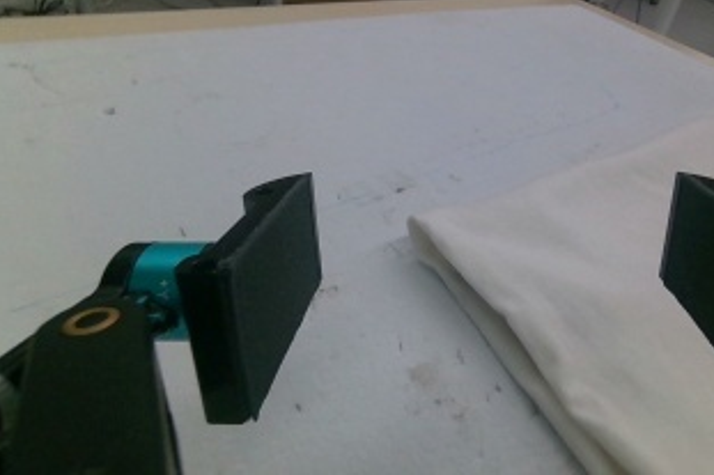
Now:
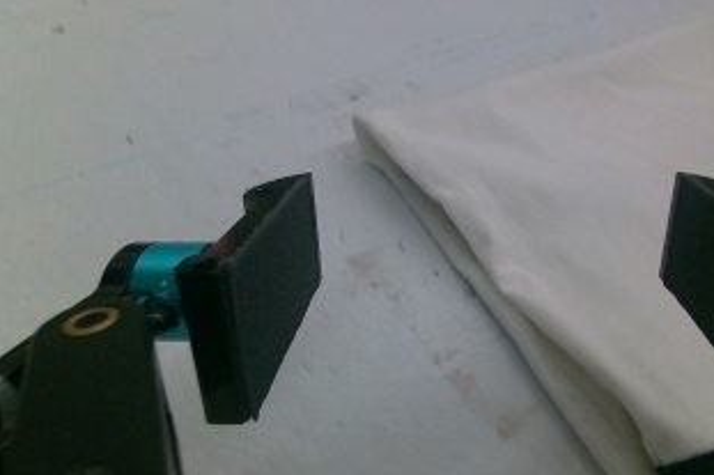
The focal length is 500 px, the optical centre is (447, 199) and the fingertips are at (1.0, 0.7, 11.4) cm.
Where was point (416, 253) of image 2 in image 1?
[476, 365]
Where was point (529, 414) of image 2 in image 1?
out of view
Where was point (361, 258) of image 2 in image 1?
[422, 370]
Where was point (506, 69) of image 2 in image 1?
[545, 164]
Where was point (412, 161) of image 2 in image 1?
[472, 269]
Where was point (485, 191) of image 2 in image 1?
[546, 302]
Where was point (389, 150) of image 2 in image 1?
[446, 254]
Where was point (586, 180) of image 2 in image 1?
[640, 288]
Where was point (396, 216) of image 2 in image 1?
[453, 323]
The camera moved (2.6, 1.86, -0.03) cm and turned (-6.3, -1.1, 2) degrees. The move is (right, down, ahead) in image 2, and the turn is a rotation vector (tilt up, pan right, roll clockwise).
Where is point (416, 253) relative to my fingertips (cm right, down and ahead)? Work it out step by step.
In image 1: (476, 365)
Lens distortion: small
Corrected for the turn = (476, 365) rotated by (6.3, 1.1, -2) degrees = (489, 305)
Parallax in x = 489 − 416 = 73 px
Pixels from centre = 489 − 447 = 42 px
Depth = (focal length × move right − pixels from centre × move ahead) ÷ parallax = (500 × 2.6 − 42 × (-0.03)) ÷ 73 = (1300 − (-1.26)) ÷ 73 = 1301.26 ÷ 73 = 17.8 cm
Right of the camera = (x − centre x) × depth ÷ focal length = (416 − 447) × 17.8 ÷ 500 = -1.1 cm
Down from the camera = (y − centre y) × depth ÷ focal length = (253 − 199) × 17.8 ÷ 500 = 1.9 cm
From the fingertips = (right, down, depth) − fingertips = (-1.1, 1.9, 17.8) − (1.0, 0.7, 11.4) = (-2.1, 1.2, 6.4) cm
Between the fingers? no
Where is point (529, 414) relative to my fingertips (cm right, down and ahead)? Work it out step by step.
In image 1: out of view, so can't triangulate
Estimated depth ≈ 14.0 cm
Right of the camera = (x − centre x) × depth ÷ focal length = (529 − 447) × 14.0 ÷ 500 = 2.3 cm
Down from the camera = (y − centre y) × depth ÷ focal length = (414 − 199) × 14.0 ÷ 500 = 6.0 cm
From the fingertips = (right, down, depth) − fingertips = (2.3, 6.0, 14.0) − (1.0, 0.7, 11.4) = (1.3, 5.3, 2.6) cm
Between the fingers? no
